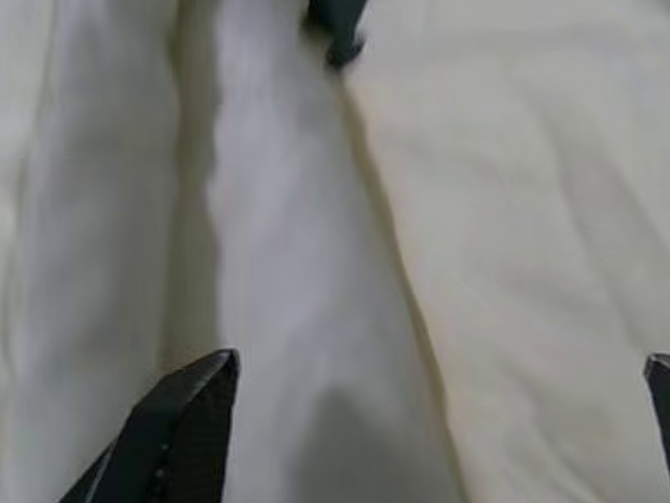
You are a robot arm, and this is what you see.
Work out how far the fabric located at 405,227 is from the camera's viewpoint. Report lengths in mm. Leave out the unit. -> 201
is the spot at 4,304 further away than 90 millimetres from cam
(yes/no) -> yes
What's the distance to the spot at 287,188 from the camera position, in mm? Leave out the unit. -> 195
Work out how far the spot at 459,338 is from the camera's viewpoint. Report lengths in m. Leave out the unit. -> 0.172
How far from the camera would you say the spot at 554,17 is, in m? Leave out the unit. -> 0.223
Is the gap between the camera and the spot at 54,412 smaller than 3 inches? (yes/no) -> no
